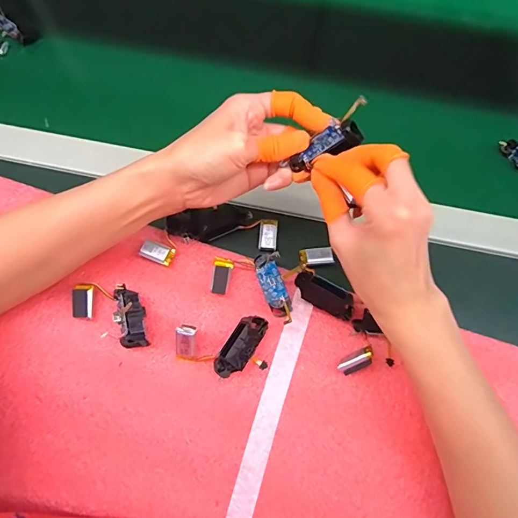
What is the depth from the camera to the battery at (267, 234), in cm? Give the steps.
Opposite edges: (269, 219), (266, 252)
True span across the line of sight ≈ 3.1 cm
Span in pixels = sqrt((269 - 266)^2 + (252 - 219)^2) = 33 px
Focal length ≈ 400 px
Depth = focal length * true span / span in pixels = 400 * 3.1 / 33 = 37.6 cm
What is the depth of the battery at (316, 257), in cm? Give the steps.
Opposite edges: (299, 259), (333, 254)
True span across the line of sight ≈ 3.1 cm
Span in pixels = sqrt((333 - 299)^2 + (259 - 254)^2) = 34 px
Depth = focal length * true span / span in pixels = 400 * 3.1 / 34 = 36.5 cm
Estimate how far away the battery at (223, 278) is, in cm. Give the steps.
Opposite edges: (225, 258), (216, 294)
True span across the line of sight ≈ 3.2 cm
Span in pixels = sqrt((225 - 216)^2 + (294 - 258)^2) = 37 px
Depth = focal length * true span / span in pixels = 400 * 3.2 / 37 = 34.6 cm
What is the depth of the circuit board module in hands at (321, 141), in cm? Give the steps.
Opposite edges: (289, 168), (367, 101)
True span across the line of sight ≈ 7.3 cm
Span in pixels = sqrt((367 - 289)^2 + (168 - 101)^2) = 103 px
Depth = focal length * true span / span in pixels = 400 * 7.3 / 103 = 28.3 cm
